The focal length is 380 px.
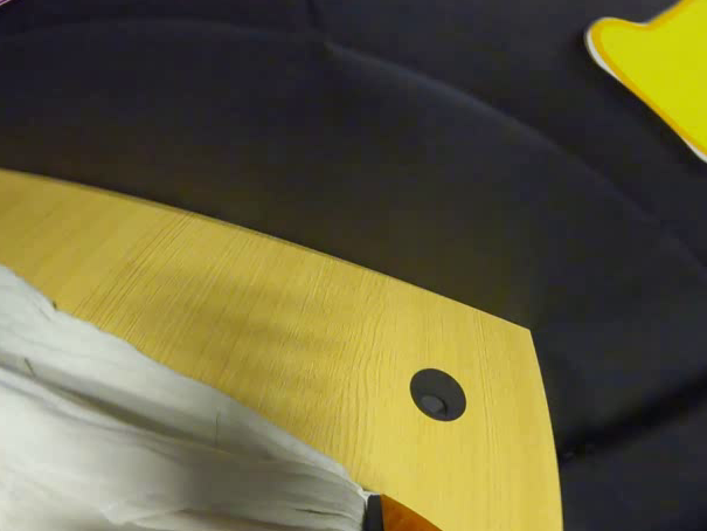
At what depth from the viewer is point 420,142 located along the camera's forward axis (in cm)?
24.5

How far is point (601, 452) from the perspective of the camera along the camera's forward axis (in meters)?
0.37

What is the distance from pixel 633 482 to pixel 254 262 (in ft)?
1.78

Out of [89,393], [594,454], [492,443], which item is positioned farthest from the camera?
[594,454]

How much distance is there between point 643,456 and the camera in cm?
30.5

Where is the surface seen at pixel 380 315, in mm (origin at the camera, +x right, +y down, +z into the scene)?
(26, 53, 350)

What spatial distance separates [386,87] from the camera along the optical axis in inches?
8.35

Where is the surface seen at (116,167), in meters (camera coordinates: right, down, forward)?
(-0.242, -0.128, 0.324)

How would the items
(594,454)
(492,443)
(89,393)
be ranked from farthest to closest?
(594,454) → (492,443) → (89,393)

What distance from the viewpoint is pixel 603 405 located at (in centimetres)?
38.7

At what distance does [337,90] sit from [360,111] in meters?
0.02

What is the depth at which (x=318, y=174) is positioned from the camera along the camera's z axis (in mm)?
294

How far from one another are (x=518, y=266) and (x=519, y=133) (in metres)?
0.15

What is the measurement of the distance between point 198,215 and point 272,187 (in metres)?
0.12

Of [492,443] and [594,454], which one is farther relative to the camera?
[594,454]

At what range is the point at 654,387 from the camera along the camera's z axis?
336 millimetres

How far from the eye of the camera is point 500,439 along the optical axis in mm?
275

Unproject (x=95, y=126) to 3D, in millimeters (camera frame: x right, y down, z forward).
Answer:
(-236, -163, 271)

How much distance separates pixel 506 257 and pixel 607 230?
99 millimetres

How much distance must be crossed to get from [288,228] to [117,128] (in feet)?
0.67

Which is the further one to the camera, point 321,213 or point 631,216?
point 321,213

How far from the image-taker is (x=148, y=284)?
28.9cm

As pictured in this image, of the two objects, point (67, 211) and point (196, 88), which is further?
point (67, 211)
